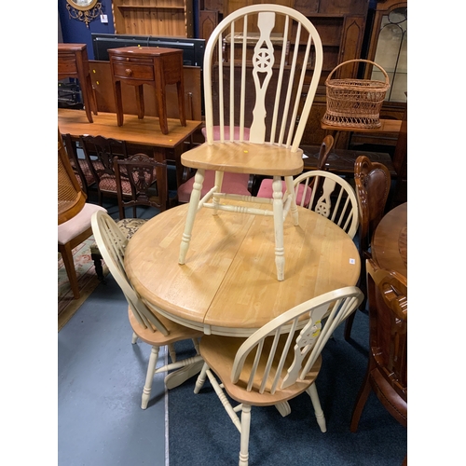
Q1. Is the breadth of the wicker basket smaller than 0.9 ft? Answer yes or no.
A1. No

